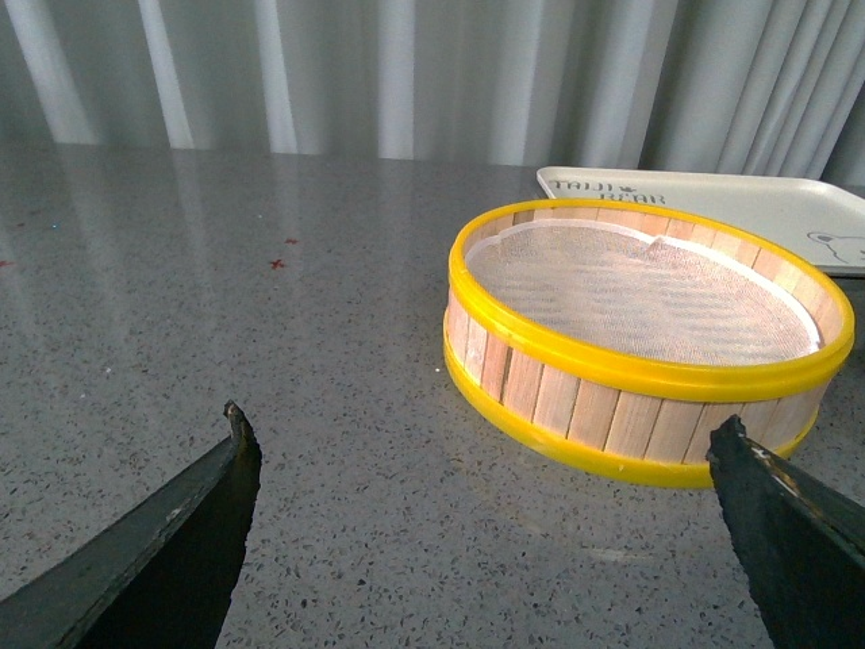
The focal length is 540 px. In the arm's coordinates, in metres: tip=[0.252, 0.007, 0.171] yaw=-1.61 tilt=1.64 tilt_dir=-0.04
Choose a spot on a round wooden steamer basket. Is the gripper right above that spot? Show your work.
Round wooden steamer basket: pixel (611, 413)
Going straight down, the gripper lands: below the image
Offset right in the image: about 0.075 m
Offset up in the image: about 0.119 m
Image right, in the arm's axes = (cos(yaw), sin(yaw)) = (cos(-1.61), sin(-1.61)) = (-0.039, -0.999)
Image up, in the arm's axes = (-sin(yaw), cos(yaw)) = (0.999, -0.039)
Move = offset right * image right + offset up * image up = 0.075 * (-0.039, -0.999) + 0.119 * (0.999, -0.039) = (0.116, -0.080) m
New position = tip + move = (0.252, 0.007) + (0.116, -0.080) = (0.368, -0.073) m
Distance to move = sqrt(0.116^2 + (-0.080)^2) = 0.141 m
Lined up (within 0.02 m)? 0.141 >= 0.02, so no
